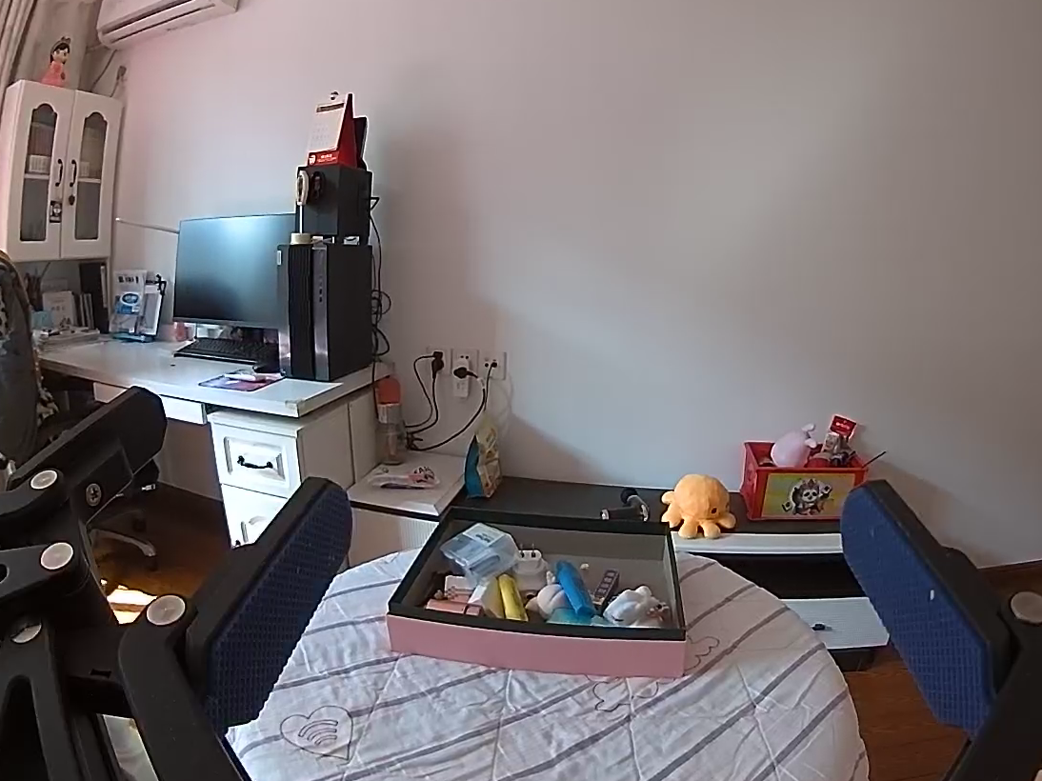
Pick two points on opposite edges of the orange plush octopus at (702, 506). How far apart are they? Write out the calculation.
Physical size ≈ 17.7 cm
Edges: (663, 506), (731, 506)
Size in pixels = 731 - 663 = 68 px
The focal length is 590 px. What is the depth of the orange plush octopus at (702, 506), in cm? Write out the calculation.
Depth = focal length × physical size / size in pixels = 590 × 17.7 / 68 = 153.6 cm
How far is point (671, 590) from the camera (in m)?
0.583
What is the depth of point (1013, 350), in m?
1.585
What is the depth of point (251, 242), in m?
1.638
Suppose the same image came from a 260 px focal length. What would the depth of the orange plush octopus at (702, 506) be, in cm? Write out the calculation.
Depth = focal length × physical size / size in pixels = 260 × 17.7 / 68 = 67.7 cm
